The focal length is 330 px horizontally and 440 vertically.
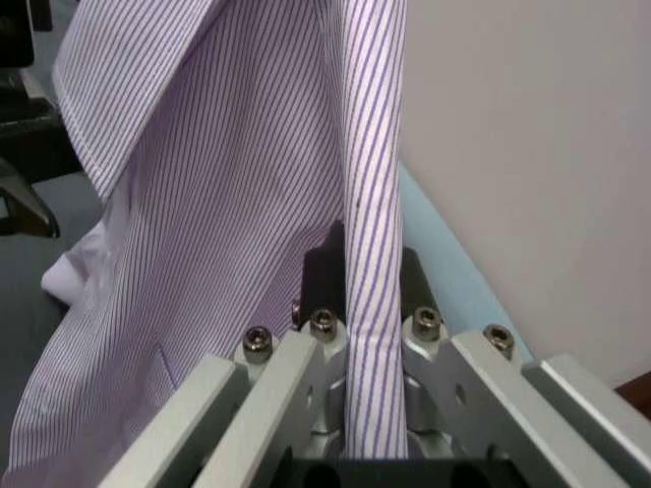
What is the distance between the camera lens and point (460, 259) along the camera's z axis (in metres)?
0.639

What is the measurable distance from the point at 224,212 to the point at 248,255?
0.021 meters

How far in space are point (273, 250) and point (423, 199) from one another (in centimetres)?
55.7

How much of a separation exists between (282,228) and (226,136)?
4.4 centimetres

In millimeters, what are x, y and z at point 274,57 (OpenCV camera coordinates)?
(-23, -66, 153)

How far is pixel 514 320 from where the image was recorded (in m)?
0.600

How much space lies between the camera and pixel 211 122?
0.160 m

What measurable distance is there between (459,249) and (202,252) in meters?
0.573

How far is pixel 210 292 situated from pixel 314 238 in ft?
0.219

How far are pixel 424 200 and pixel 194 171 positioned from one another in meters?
0.578

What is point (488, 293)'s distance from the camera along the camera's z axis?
62.1 centimetres

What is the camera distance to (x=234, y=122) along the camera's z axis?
0.162 m

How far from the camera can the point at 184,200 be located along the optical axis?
6.74 inches

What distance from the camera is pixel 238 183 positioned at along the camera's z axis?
171mm

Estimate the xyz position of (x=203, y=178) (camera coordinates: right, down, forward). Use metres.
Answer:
(-0.061, -0.026, 0.169)

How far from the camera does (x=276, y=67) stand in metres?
0.154

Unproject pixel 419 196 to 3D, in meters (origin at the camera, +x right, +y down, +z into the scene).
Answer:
(0.199, -0.076, 0.672)

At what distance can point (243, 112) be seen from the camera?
0.162 m
